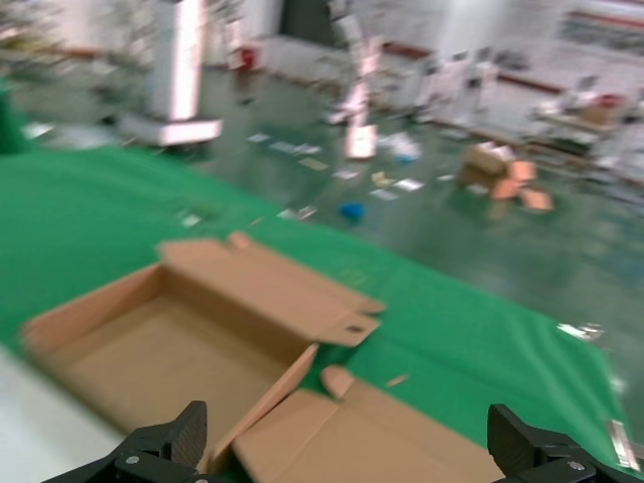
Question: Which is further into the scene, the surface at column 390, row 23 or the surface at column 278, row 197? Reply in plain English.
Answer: That's the surface at column 390, row 23.

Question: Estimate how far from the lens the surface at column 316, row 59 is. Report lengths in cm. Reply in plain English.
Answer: Around 628 centimeters.

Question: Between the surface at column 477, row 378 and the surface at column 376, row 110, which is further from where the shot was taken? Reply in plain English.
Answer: The surface at column 376, row 110 is the farther one.

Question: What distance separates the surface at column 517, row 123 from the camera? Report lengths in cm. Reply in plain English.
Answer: 566 centimeters.

